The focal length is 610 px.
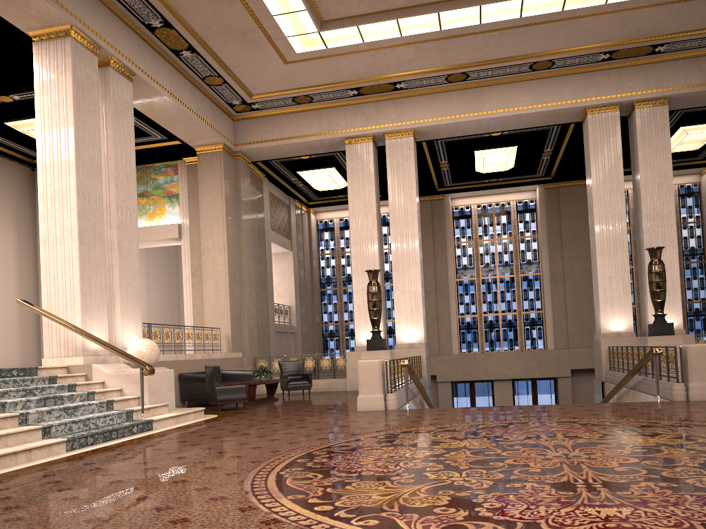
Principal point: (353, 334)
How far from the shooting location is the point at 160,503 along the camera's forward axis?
4.05 metres

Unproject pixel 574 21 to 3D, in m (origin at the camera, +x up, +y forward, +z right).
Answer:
(6.24, 12.12, 4.42)

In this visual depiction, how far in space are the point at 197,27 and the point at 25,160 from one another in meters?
7.28

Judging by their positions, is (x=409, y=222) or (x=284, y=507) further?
(x=409, y=222)

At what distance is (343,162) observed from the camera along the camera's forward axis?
17787mm

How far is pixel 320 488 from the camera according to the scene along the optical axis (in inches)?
169

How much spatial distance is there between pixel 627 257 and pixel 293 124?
344 inches

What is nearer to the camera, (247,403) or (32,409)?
(32,409)

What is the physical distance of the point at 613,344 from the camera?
1364cm

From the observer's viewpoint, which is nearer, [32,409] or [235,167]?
[32,409]

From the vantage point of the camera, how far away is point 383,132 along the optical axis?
15.0 metres

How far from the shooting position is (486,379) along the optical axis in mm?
20684

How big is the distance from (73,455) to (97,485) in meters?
1.91

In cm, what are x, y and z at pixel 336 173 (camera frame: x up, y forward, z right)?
(489, 1853, -52)

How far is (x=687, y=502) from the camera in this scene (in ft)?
11.3

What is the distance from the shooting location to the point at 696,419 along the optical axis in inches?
265

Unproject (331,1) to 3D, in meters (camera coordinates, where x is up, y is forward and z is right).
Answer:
(6.15, 11.20, -0.40)

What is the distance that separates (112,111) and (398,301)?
7.52 m

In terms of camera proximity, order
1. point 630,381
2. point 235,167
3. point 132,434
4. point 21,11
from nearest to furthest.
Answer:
point 132,434
point 21,11
point 630,381
point 235,167

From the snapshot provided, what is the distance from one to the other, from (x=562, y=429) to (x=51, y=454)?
5.50 meters

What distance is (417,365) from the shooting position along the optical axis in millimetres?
13671

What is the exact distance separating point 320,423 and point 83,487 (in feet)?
12.9

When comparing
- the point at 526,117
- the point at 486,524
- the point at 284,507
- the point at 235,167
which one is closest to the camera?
the point at 486,524
